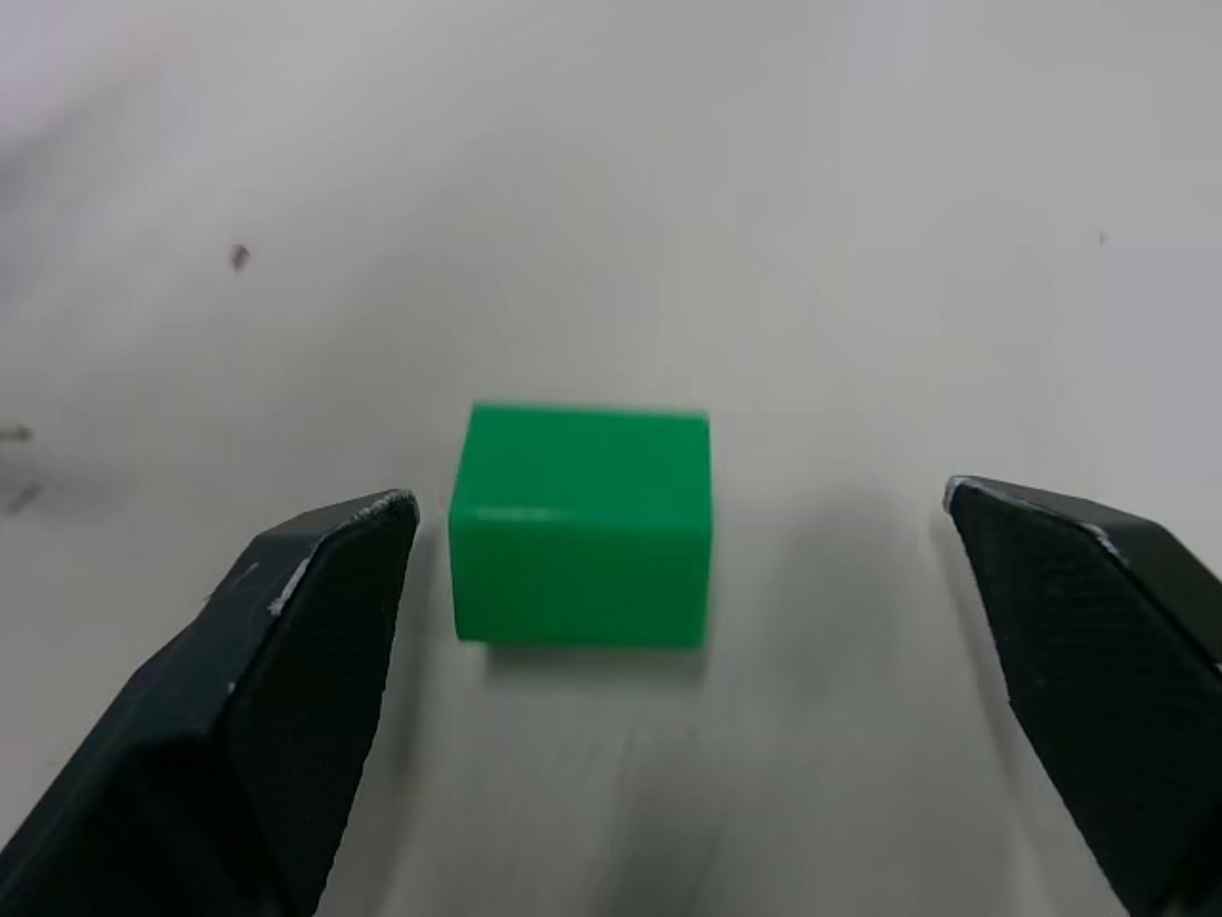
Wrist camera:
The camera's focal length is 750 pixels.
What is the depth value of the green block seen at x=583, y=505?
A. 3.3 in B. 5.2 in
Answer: A
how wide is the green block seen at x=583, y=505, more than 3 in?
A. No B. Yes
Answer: A
